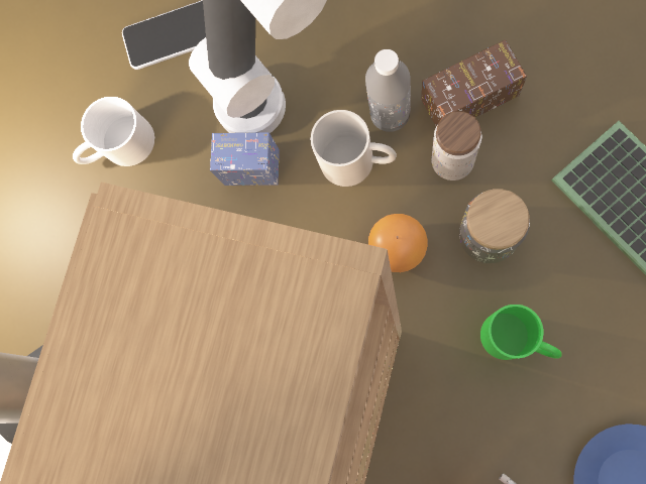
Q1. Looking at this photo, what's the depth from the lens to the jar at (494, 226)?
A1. Around 36.5 inches

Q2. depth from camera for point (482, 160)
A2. Around 41.8 inches

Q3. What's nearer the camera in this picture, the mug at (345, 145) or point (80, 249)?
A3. Point (80, 249)

